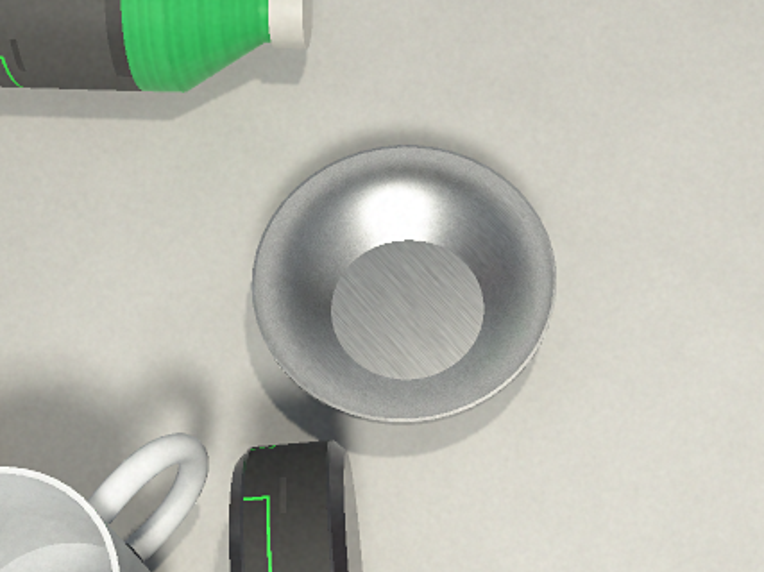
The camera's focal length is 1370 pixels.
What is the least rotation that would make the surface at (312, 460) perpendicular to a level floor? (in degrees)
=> 48
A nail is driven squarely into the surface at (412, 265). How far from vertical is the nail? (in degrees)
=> 0
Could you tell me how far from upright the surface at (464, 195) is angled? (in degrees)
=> 44
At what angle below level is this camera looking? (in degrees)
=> 65
